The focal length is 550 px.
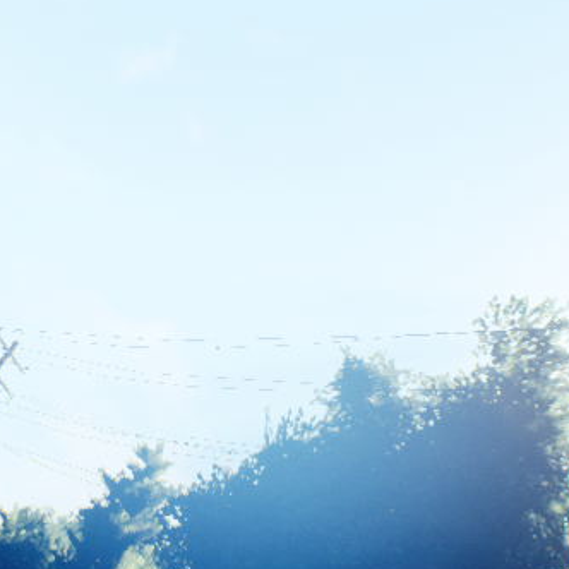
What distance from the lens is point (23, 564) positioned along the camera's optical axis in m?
50.1

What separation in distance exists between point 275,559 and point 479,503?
505 inches

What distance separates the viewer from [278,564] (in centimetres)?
2994

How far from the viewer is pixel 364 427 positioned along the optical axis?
35.8 metres

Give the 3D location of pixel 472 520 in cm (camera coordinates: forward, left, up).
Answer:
(2682, -866, -1147)

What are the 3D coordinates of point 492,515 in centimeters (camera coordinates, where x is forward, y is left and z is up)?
(2821, -1006, -1174)

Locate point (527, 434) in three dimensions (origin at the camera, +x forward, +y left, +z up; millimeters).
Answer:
(26062, -10590, -7016)

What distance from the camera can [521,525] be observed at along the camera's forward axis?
26.9m

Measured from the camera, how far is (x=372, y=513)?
26.7 m

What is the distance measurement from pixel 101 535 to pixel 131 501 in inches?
139

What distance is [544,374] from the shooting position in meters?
31.5

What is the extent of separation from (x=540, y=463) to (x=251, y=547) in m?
16.4

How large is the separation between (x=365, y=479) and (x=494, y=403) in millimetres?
9012

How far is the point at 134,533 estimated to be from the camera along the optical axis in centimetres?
4058

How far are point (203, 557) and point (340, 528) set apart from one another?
8.90m

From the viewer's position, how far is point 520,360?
32.7m

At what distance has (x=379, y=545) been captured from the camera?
24784 mm
